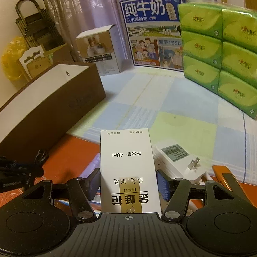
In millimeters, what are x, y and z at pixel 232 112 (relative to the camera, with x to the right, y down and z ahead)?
(268, -44, 310)

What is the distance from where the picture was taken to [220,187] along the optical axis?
0.236 ft

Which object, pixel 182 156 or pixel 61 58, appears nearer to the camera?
pixel 182 156

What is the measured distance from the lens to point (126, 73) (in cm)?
53.8

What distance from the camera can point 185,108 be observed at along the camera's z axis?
0.35 meters

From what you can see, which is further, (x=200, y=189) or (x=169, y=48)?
(x=169, y=48)

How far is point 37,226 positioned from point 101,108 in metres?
0.40

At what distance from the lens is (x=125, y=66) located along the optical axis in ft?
1.90

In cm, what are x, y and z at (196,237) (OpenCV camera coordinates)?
(2.5, 3.9, 3.8)

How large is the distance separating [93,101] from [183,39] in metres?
0.32

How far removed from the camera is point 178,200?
0.07 metres

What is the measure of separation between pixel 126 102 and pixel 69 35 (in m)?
1.72

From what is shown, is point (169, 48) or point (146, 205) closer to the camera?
point (146, 205)

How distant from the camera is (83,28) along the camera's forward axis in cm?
137.2

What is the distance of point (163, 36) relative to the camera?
41.2 centimetres

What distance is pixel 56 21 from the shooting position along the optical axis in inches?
54.70

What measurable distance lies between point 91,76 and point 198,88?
1.019 feet
